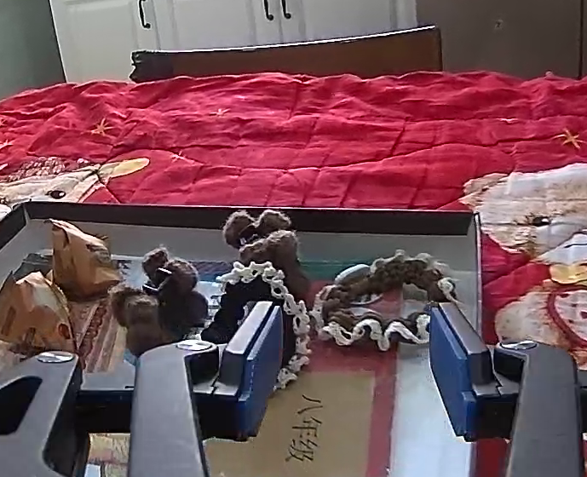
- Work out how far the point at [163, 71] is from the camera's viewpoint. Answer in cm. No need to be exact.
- I'd estimate 90 cm.
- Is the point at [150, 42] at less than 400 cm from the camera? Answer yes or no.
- yes
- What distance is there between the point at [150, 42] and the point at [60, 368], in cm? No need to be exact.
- It comes to 213 cm.
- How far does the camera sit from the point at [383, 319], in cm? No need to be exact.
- 33 cm from the camera.
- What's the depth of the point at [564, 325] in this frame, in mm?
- Maybe 312 mm.
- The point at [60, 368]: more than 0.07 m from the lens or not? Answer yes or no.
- yes
